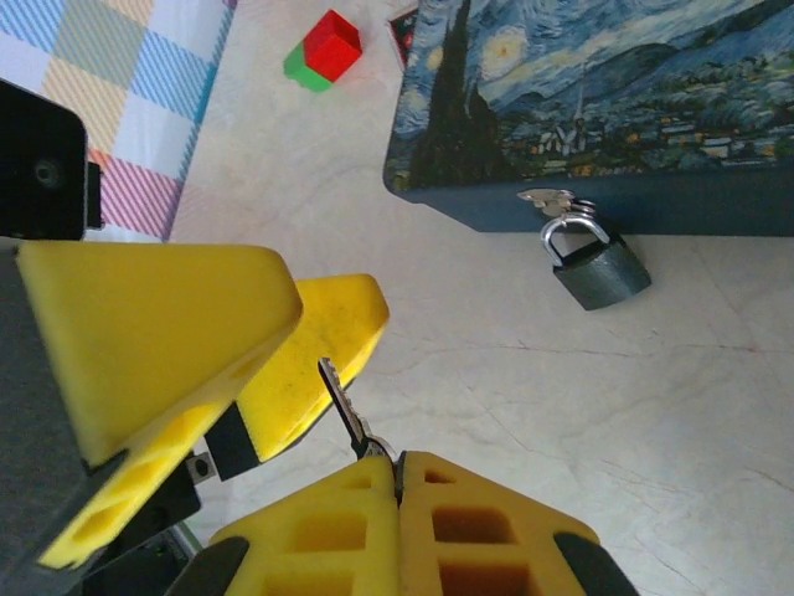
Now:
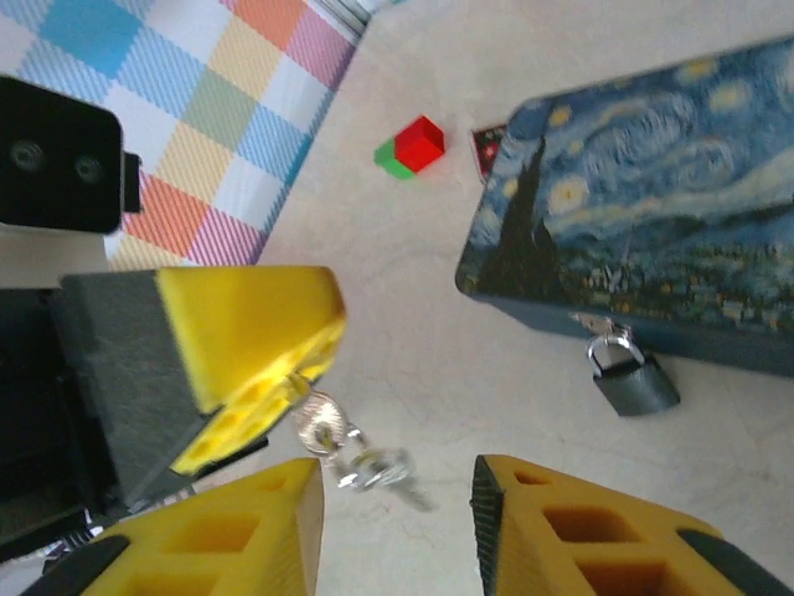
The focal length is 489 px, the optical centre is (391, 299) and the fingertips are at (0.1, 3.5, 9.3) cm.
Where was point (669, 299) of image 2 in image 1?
[637, 151]
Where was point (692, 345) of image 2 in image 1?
[663, 214]
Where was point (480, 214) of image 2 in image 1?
[404, 98]
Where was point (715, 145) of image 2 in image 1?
out of view
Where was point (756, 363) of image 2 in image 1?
[739, 217]
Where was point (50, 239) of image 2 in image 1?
out of view
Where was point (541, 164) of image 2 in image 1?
[468, 23]
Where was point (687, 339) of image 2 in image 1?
[658, 205]
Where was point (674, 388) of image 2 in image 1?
[643, 267]
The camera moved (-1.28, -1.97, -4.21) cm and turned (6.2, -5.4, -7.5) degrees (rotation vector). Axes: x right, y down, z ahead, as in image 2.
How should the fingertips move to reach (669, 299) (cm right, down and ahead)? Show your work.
Match in image 1: (637, 151)
Lens distortion: small
Without the rotation = (637, 151) rotated by (-6.2, 5.4, 7.5) degrees = (706, 238)
Parallax in y = 238 − 299 = -61 px
Pixels from centre = 238 − 299 = -61 px
Depth = (focal length × move down − pixels from centre × move ahead) / parallax = (489 × (-1.97) − (-61) × (-4.21)) / (-61) = (-963.33 − 256.81) / (-61) = -1220.14 / (-61) = 20.0 cm
Right of the camera = (x − centre x) × depth / focal length = (669 − 391) × 20.0 / 489 = 11.4 cm
Down from the camera = (y − centre y) × depth / focal length = (299 − 299) × 20.0 / 489 = 0.0 cm
Offset = (right, down, depth) − fingertips = (11.4, 0.0, 20.0) − (0.1, 3.5, 9.3) = (11.3, -3.5, 10.7) cm
If I closed now, would that point be between the fingertips? no
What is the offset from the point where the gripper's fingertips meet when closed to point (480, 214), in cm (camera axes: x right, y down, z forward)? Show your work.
Match in image 1: (404, 98)
Lens distortion: small
Without the rotation = (404, 98) rotated by (-6.2, 5.4, 7.5) degrees = (471, 162)
Parallax in y = 162 − 214 = -52 px
Pixels from centre = 162 − 299 = -137 px
Depth = (focal length × move down − pixels from centre × move ahead) / parallax = (489 × (-1.97) − (-137) × (-4.21)) / (-52) = (-963.33 − 576.77) / (-52) = -1540.1 / (-52) = 29.6 cm
Right of the camera = (x − centre x) × depth / focal length = (480 − 391) × 29.6 / 489 = 5.4 cm
Down from the camera = (y − centre y) × depth / focal length = (214 − 299) × 29.6 / 489 = -5.1 cm
Offset = (right, down, depth) − fingertips = (5.4, -5.1, 29.6) − (0.1, 3.5, 9.3) = (5.3, -8.6, 20.3) cm
If I closed now, would that point be between the fingertips? no
